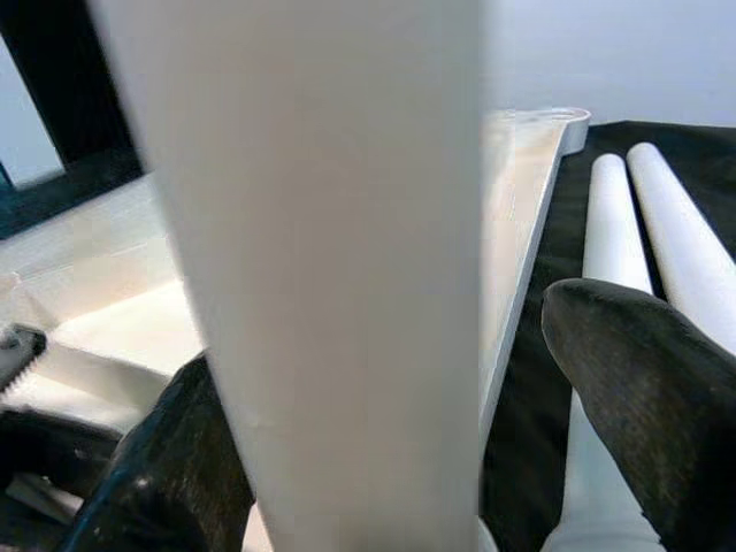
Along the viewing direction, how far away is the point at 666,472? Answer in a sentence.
Seen from the camera, the point at 666,472 lies at a depth of 6.2 cm.
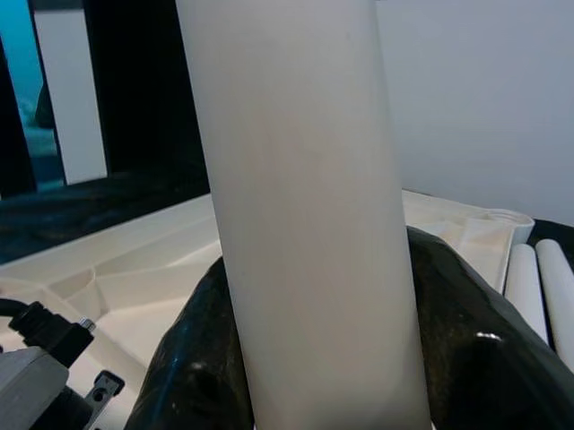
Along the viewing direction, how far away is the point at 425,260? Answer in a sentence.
Seen from the camera, the point at 425,260 lies at a depth of 7.0 cm.
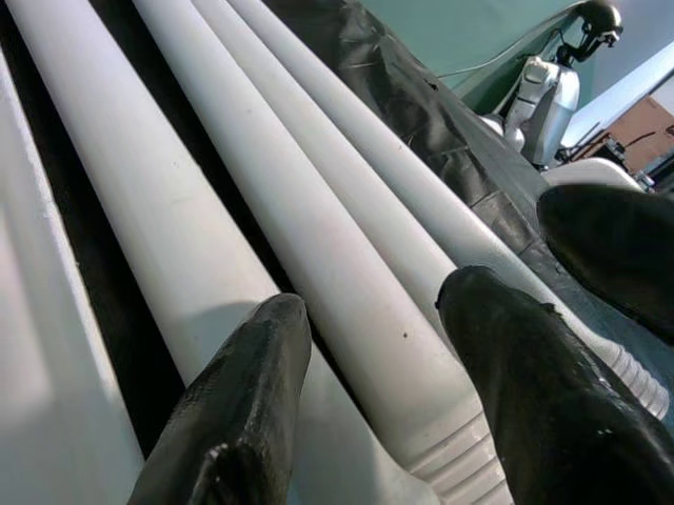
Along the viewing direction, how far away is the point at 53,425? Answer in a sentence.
Seen from the camera, the point at 53,425 lies at a depth of 10.1 cm.
